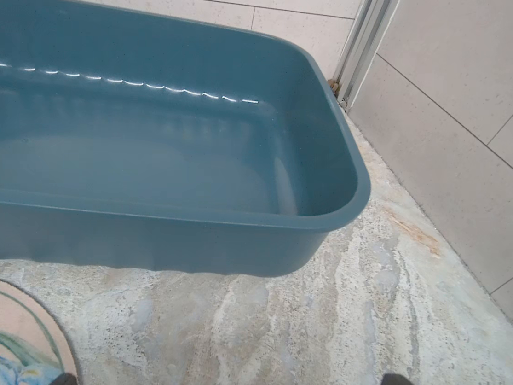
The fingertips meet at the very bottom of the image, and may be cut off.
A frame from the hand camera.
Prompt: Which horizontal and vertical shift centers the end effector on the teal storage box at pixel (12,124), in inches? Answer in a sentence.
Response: Pointing the fingers straight at the teal storage box at pixel (12,124) calls for a shift of 7.6 in to the left and 1.1 in up.

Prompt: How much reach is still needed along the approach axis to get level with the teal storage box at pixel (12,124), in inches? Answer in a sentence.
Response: The forward distance from the fingertips along the gripper's pointing direction to the teal storage box at pixel (12,124) is 8.2 in.

